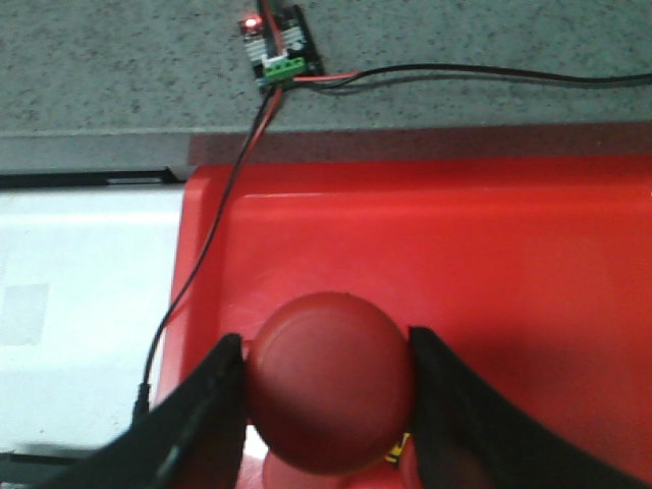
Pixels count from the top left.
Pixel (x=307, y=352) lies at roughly 0.10 meters from the camera.
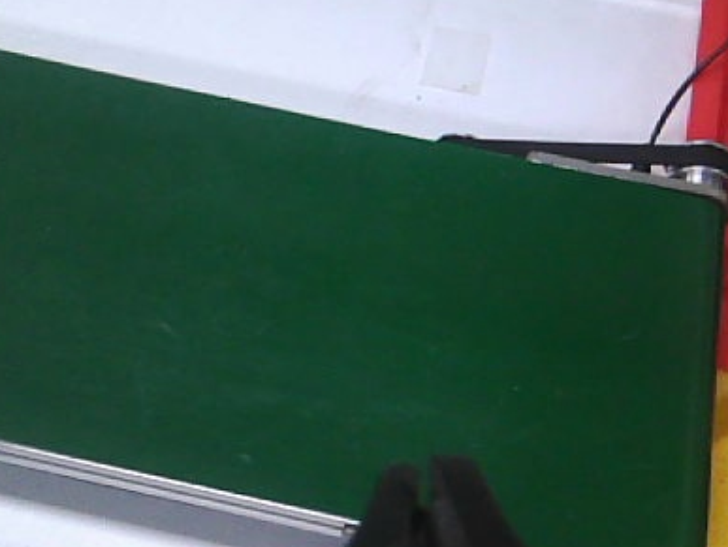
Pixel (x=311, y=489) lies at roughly 0.29 meters from the camera.
